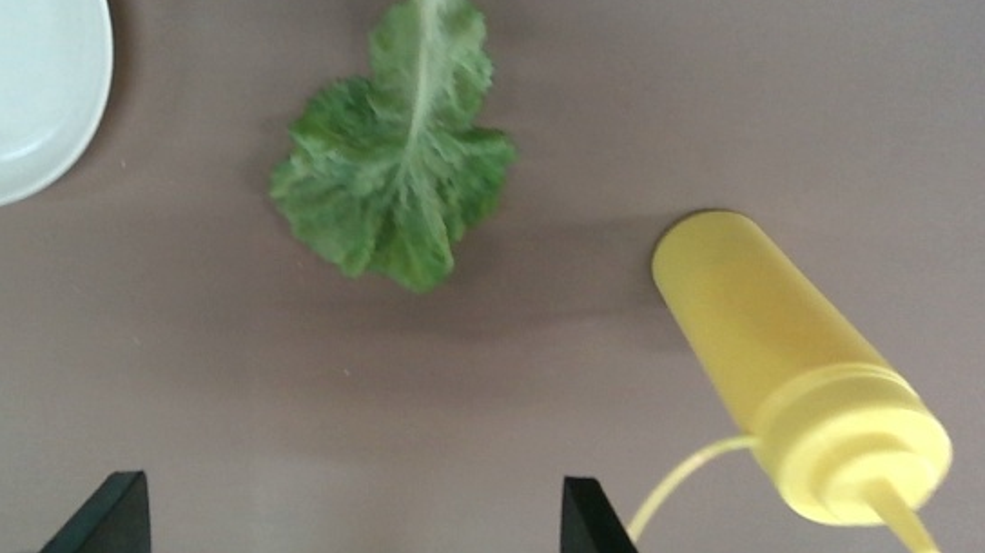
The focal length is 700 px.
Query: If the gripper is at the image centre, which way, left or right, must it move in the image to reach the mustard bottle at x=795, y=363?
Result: right
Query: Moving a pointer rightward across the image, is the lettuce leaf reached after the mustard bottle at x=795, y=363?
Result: no
